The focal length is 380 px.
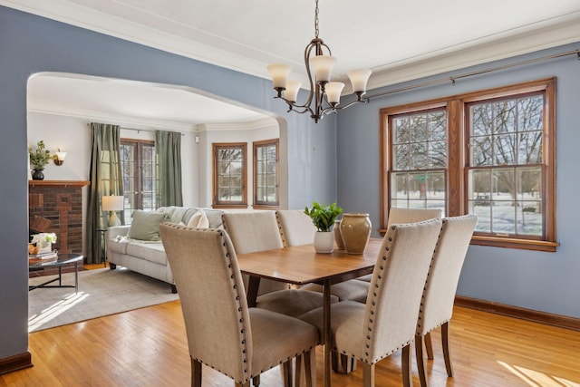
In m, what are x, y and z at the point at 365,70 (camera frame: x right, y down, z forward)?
(0.51, -0.84, 2.58)

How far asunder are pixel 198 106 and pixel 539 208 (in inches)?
184

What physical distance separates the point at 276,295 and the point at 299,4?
2066 millimetres

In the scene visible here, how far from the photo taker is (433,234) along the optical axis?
6.18ft

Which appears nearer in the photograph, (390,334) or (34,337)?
(390,334)

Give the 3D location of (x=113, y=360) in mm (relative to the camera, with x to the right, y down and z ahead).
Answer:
(-1262, 1194, 2715)

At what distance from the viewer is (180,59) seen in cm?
344

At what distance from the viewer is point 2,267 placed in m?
2.53

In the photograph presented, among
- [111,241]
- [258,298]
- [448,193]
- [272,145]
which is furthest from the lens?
[272,145]

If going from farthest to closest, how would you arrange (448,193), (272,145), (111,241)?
(272,145) > (111,241) > (448,193)

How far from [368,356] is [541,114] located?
2956 mm

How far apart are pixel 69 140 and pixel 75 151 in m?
0.21

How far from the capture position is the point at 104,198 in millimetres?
6039

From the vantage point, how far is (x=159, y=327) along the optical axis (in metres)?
3.37

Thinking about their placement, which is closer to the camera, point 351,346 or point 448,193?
point 351,346

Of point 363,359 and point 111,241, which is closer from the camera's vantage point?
point 363,359

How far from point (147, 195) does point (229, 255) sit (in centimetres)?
609

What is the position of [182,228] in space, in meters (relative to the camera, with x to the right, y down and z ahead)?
(-0.46, 0.15, 1.62)

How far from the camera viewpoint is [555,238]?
10.9 feet

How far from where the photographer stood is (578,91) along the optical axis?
319 cm

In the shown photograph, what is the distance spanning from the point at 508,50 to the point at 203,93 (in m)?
2.91

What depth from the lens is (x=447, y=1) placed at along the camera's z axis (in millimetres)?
2777

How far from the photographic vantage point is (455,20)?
3102mm
